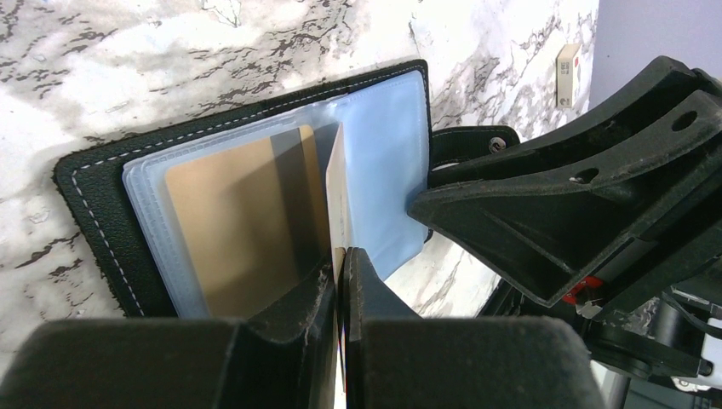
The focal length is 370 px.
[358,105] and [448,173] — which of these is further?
[448,173]

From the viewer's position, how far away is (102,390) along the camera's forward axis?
1.18 inches

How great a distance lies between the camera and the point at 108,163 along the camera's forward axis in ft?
0.293

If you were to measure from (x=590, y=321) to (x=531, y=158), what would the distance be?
23.7 cm

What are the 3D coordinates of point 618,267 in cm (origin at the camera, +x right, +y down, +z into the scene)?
(10.7, 2.5, 15.4)

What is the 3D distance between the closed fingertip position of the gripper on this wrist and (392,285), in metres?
0.073

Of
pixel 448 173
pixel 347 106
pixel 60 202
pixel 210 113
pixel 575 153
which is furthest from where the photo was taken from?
pixel 448 173

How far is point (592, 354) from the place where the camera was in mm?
329

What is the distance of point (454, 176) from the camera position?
19.3 centimetres

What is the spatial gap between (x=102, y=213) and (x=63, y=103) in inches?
1.06

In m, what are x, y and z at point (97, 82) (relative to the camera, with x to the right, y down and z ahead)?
(-0.066, -0.031, 0.090)

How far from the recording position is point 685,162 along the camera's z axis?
122 mm

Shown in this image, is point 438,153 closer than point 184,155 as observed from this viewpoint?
No

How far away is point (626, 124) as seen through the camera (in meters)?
0.157

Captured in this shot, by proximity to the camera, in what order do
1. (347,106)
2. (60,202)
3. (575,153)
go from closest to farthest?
1. (60,202)
2. (347,106)
3. (575,153)

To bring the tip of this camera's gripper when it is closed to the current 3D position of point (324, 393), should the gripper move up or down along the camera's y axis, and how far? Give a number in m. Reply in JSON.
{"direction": "down", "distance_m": 0.023}

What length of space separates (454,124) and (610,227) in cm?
11.1

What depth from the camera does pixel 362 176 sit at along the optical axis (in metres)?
0.163

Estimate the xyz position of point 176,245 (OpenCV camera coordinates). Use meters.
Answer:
(-0.054, 0.011, 0.106)

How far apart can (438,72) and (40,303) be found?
0.193 m

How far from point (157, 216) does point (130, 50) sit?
43 millimetres

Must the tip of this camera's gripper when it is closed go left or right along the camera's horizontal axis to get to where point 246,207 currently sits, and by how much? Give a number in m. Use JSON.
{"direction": "left", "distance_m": 0.032}

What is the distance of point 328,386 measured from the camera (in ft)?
0.303

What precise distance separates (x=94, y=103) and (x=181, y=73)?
24 mm

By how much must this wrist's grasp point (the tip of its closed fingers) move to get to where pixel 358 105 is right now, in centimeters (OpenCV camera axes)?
(0.5, -6.1, 0.1)

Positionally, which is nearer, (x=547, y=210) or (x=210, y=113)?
(x=210, y=113)

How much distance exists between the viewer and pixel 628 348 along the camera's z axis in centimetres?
30.3
